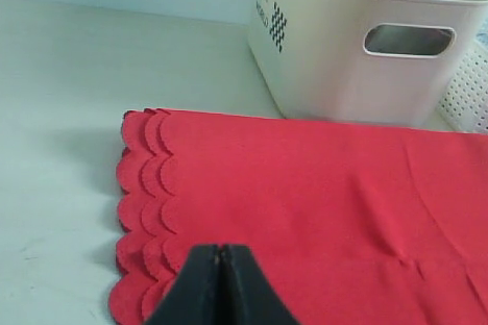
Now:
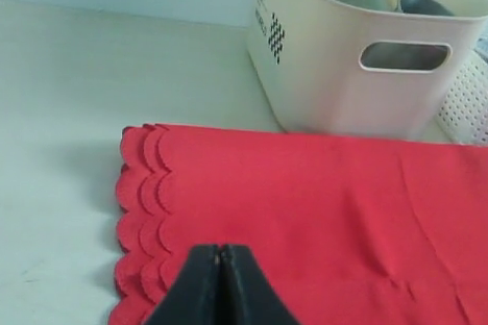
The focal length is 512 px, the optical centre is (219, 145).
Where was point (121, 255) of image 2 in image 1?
[122, 235]
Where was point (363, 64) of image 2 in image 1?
[367, 48]
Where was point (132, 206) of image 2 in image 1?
[134, 188]
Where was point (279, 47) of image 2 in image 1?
[281, 35]
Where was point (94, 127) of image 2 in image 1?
[94, 114]
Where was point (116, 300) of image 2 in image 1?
[117, 277]
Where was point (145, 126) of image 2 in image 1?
[146, 111]
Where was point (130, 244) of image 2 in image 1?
[132, 224]
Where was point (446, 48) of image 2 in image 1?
[450, 32]
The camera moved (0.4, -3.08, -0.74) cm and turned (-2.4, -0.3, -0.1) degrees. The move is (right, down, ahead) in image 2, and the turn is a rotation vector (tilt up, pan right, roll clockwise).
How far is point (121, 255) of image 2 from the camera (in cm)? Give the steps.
Same point in image 1: (122, 235)
Lens distortion: small
With the camera's turn undone = (122, 235) rotated by (2.4, 0.3, 0.1) degrees = (125, 213)
Shift in y = 213 - 255 = -42 px
Pixels from centre = 213 - 145 = 68 px
Depth = (focal length · move down - pixels from centre · move ahead) / shift = (512 · (-3.08) - 68 · (-0.74)) / (-42) = (-1576.96 - (-50.32)) / (-42) = -1526.64 / (-42) = 36.3 cm
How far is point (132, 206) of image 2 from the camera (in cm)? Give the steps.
Same point in image 1: (134, 188)
Lens distortion: small
With the camera's turn undone = (134, 188) rotated by (2.4, 0.3, 0.1) degrees = (137, 166)
Shift in y = 166 - 206 = -40 px
Pixels from centre = 166 - 145 = 21 px
Depth = (focal length · move down - pixels from centre · move ahead) / shift = (512 · (-3.08) - 21 · (-0.74)) / (-40) = (-1576.96 - (-15.54)) / (-40) = -1561.42 / (-40) = 39.0 cm
